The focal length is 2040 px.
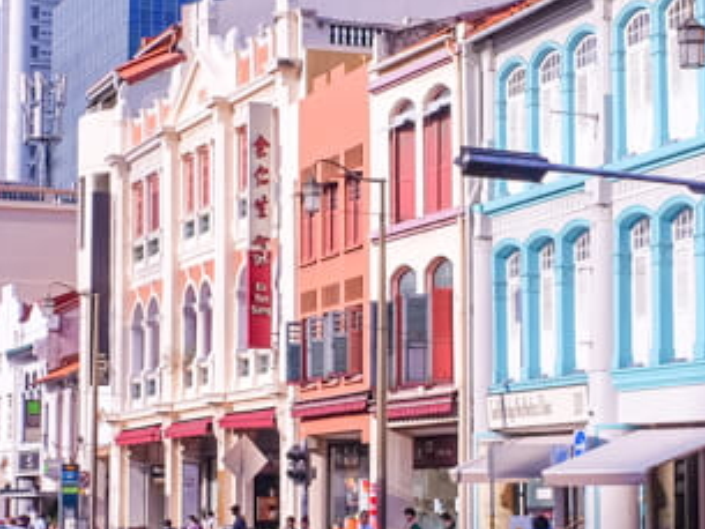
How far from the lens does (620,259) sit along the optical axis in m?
36.0

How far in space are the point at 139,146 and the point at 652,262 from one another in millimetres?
28326

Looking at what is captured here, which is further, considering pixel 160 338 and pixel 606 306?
pixel 160 338

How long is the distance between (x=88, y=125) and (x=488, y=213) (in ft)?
100.0

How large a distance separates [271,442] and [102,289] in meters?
12.8

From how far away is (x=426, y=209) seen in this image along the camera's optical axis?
42809mm

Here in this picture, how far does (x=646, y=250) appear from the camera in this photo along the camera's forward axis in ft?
116

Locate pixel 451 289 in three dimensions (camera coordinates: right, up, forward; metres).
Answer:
(2.02, -0.52, 41.53)

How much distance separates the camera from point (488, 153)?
2597cm

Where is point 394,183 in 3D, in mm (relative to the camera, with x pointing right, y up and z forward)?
(902, 1754, 44288)

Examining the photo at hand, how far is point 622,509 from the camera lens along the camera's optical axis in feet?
117

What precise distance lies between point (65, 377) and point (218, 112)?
62.6 feet

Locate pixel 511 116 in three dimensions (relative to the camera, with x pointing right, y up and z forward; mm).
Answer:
(3126, 2900, 39972)

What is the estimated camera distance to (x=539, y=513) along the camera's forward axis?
38.3 meters

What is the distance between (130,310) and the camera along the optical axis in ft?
204

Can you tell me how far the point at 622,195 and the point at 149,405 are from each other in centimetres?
2673

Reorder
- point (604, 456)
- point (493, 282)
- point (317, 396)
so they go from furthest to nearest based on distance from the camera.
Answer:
point (317, 396), point (493, 282), point (604, 456)

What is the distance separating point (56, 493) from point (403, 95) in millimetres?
30436

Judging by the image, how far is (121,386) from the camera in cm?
6266

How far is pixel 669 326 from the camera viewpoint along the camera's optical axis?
113 feet

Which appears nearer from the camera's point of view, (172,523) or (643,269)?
(643,269)

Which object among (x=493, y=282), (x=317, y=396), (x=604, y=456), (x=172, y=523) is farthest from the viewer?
(x=172, y=523)

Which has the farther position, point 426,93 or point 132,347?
point 132,347
